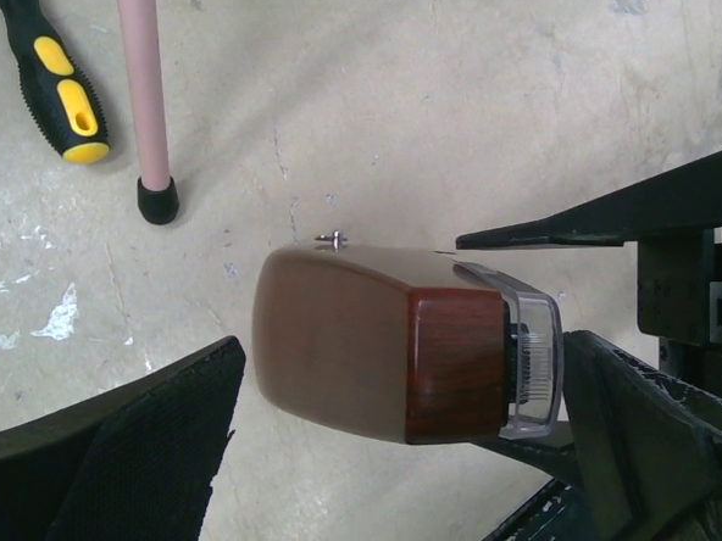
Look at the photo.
how far ahead of the gripper tips is the pink tripod leg along its axis

Approximately 0.122 m

Is the pink tripod leg left or right of the gripper, and by how much?

0.114 m left

